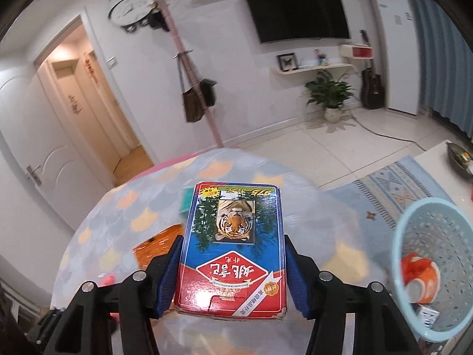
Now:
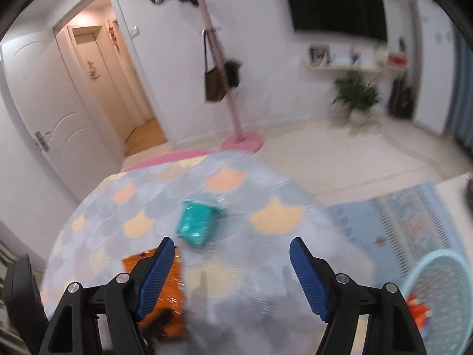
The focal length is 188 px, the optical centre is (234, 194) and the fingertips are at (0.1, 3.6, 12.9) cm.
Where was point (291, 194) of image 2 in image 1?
[272, 169]
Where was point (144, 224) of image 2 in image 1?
[150, 218]
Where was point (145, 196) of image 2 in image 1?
[147, 196]
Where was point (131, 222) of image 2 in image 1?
[138, 219]
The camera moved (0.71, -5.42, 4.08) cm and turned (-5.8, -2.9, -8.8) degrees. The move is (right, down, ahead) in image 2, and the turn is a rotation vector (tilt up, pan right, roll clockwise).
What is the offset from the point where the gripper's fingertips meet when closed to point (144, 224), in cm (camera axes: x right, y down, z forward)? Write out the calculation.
Same point in image 1: (150, 218)
Lens distortion: too large to triangulate
Depth by eye ≈ 24.7 cm
Right of the camera ≈ -13.0 cm
Down from the camera ≈ 4.4 cm
From the fingertips = (right, down, depth) - fingertips = (-13.0, 4.4, 24.7) - (0.1, 3.6, 12.9) = (-13.1, 0.8, 11.8) cm
If I closed now, would that point be between the fingertips? no
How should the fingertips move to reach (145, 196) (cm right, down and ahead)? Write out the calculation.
Same point in image 1: (147, 196)
Lens distortion: small
With the camera's turn undone = (147, 196) rotated by (5.8, 2.9, 8.8) degrees = (160, 165)
Shift in y = 165 - 196 = -31 px
Pixels from centre = 165 - 194 = -29 px
Depth = (focal length · move down - pixels from centre · move ahead) / shift = (188 · (-5.42) - (-29) · 4.08) / (-31) = (-1018.96 - (-118.32)) / (-31) = -900.64 / (-31) = 29.1 cm
Right of the camera ≈ -15.0 cm
Down from the camera ≈ 0.4 cm
From the fingertips = (right, down, depth) - fingertips = (-15.0, 0.4, 29.1) - (0.1, 3.6, 12.9) = (-15.1, -3.2, 16.2) cm
If I closed now, would that point be between the fingertips? no
